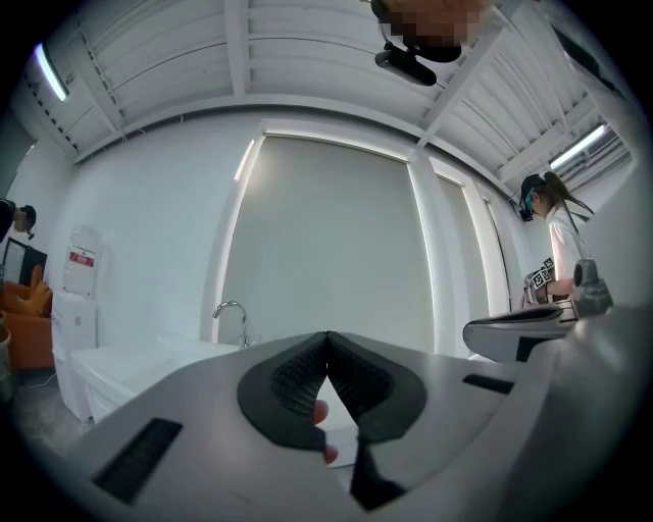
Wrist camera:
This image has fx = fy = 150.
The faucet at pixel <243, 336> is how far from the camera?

56.8 cm

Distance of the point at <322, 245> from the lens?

95.5 cm

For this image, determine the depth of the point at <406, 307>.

95.7 cm

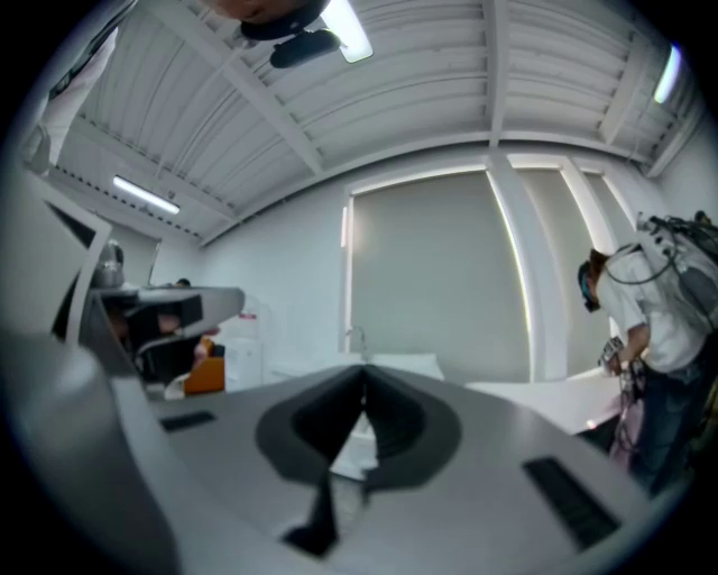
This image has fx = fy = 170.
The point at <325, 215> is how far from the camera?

169.4 cm

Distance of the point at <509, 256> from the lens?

107.8 cm

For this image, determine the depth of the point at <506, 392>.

72.5 cm

